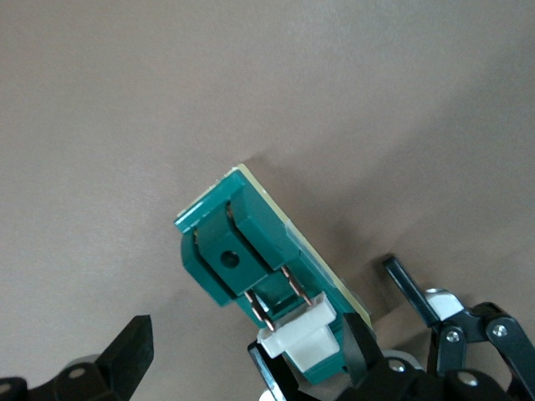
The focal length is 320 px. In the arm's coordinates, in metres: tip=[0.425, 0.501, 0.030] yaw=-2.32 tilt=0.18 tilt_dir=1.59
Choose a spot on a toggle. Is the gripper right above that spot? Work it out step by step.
Toggle: pixel (301, 337)
Going straight down, the gripper lands at: (248, 317)
Error right in the picture ≈ 0.028 m
Error up in the picture ≈ -0.002 m
Picture right, in the arm's axes = (cos(yaw), sin(yaw)) = (cos(-2.32), sin(-2.32)) = (-0.681, -0.732)
Picture up, in the arm's axes = (-sin(yaw), cos(yaw)) = (0.732, -0.681)
Move = error right × picture right + error up × picture up = 0.028 × (-0.681, -0.732) + (-0.002) × (0.732, -0.681) = (-0.021, -0.019) m
Goal = tip + move = (0.425, 0.501) + (-0.021, -0.019) = (0.404, 0.482) m
Length of the move = √((-0.021)² + (-0.019)²) = 0.028 m
Lined up (within 0.02 m)? 0.028 ≥ 0.02, so no
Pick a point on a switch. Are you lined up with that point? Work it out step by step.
Switch: pixel (251, 242)
Going straight down, the gripper lands at: (248, 317)
Error right in the picture ≈ 0.005 m
Error up in the picture ≈ 0.046 m
Picture right, in the arm's axes = (cos(yaw), sin(yaw)) = (cos(-2.32), sin(-2.32)) = (-0.681, -0.732)
Picture up, in the arm's axes = (-sin(yaw), cos(yaw)) = (0.732, -0.681)
Move = error right × picture right + error up × picture up = 0.005 × (-0.681, -0.732) + 0.046 × (0.732, -0.681) = (0.030, -0.035) m
Goal = tip + move = (0.425, 0.501) + (0.030, -0.035) = (0.455, 0.466) m
Length of the move = √(0.030² + (-0.035)²) = 0.046 m
Lined up (within 0.02 m)? 0.046 ≥ 0.02, so no
